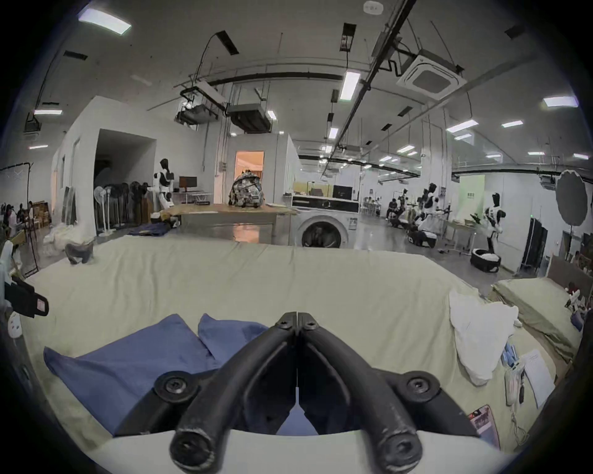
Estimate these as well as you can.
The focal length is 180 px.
Estimate how far from the lens pixel (228, 218) is. I need it in m. Round it.

1.1 meters

Estimate how far from the lens pixel (316, 113) is. I need it in m. Round it.

6.8 meters

Estimate how far from the lens pixel (267, 248) is. I need it in m. Round it.

0.9 meters

Estimate how far from the lens pixel (439, 267) is. I need it in m. Round it.

0.8 meters

Estimate how far from the lens pixel (269, 128) is. I need it in m. Round it.

5.8 meters

Estimate how far from the lens pixel (263, 85) is. I need it in m. Round it.

4.9 meters

